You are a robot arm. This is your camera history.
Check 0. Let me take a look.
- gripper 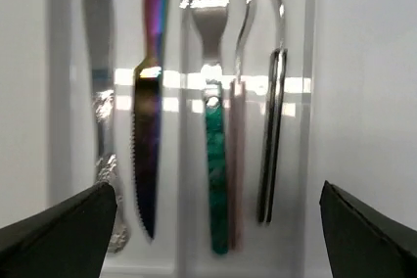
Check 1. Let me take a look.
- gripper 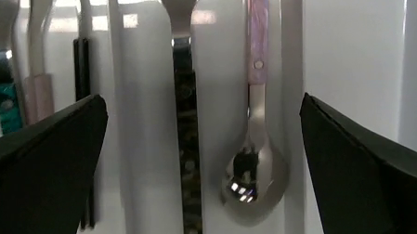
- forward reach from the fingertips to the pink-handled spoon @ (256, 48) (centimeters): 6.9
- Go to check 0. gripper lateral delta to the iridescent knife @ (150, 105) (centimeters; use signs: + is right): -5.2
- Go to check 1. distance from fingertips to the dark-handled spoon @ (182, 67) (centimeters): 6.8
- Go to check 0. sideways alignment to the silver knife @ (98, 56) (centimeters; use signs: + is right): -8.8
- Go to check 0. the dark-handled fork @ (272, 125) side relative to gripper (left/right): right
